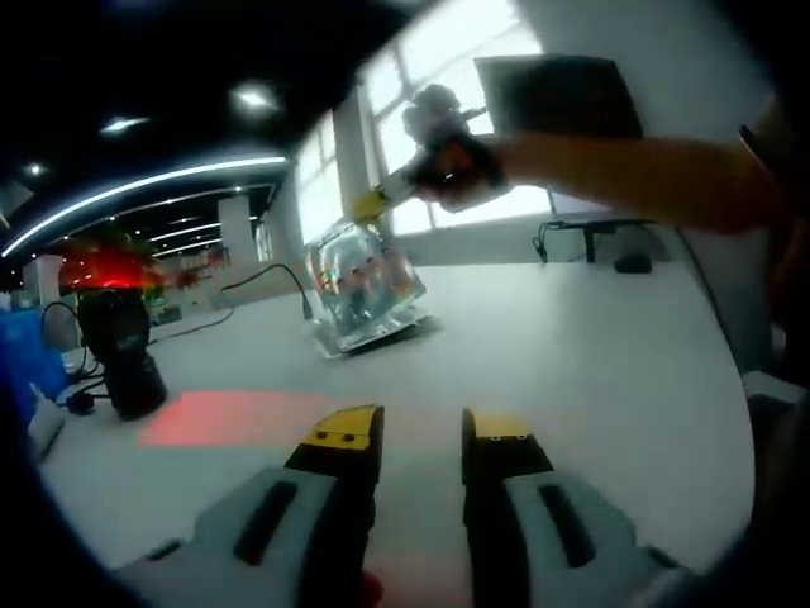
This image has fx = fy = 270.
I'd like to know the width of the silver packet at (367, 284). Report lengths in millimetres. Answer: 127 mm
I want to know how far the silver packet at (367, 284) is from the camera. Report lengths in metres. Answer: 0.340 m
